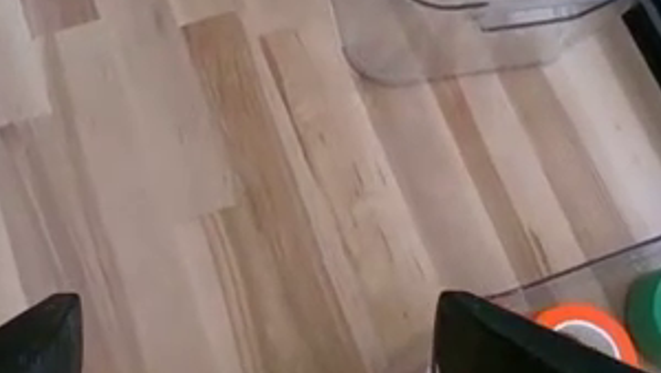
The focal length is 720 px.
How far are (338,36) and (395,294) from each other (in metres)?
0.162

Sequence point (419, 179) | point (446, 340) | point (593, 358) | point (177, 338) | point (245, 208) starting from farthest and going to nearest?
point (419, 179)
point (245, 208)
point (177, 338)
point (446, 340)
point (593, 358)

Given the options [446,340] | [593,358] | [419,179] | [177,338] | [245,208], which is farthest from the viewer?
[419,179]

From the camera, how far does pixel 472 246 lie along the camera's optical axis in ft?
1.416

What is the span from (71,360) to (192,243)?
1.002ft

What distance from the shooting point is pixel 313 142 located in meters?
0.429

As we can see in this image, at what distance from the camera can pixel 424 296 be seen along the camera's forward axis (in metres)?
0.416

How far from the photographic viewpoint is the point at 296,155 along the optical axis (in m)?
0.425

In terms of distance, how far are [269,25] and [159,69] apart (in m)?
0.075

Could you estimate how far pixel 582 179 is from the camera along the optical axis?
459mm

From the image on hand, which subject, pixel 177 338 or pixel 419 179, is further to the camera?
pixel 419 179

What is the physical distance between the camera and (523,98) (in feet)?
1.535

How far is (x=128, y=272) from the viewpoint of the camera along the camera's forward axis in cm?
38.2

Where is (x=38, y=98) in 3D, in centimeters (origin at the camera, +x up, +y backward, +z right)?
(5.2, -39.9, -17.1)

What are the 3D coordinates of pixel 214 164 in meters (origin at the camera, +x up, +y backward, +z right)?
(0.013, -0.411, -0.068)

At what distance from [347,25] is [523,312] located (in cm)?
20.0

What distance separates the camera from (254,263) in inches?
15.73

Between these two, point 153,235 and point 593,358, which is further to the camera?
point 153,235

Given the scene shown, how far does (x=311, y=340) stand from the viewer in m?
0.394

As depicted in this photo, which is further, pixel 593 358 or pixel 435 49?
pixel 435 49

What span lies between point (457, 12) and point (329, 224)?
0.446 ft

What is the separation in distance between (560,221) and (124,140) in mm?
260

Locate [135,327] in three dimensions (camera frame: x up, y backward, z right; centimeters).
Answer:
(-7.6, -37.4, -10.5)
